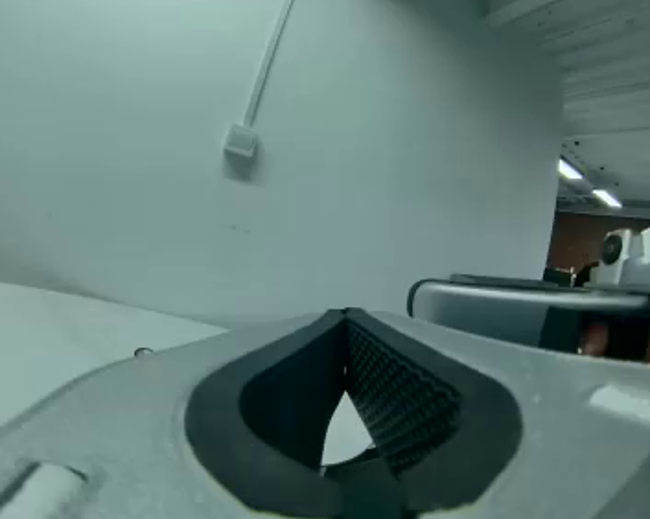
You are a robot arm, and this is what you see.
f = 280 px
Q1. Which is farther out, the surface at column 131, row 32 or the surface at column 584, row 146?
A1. the surface at column 584, row 146

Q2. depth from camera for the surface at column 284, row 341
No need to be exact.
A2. 9 cm

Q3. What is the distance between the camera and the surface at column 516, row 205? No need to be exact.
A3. 136 cm

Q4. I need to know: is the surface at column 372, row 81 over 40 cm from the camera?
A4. yes

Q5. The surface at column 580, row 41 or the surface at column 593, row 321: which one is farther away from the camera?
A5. the surface at column 580, row 41

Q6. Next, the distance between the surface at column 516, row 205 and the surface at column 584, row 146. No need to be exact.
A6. 237 cm

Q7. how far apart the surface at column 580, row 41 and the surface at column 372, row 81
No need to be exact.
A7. 164 cm

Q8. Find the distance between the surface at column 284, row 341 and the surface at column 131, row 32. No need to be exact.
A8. 102 cm

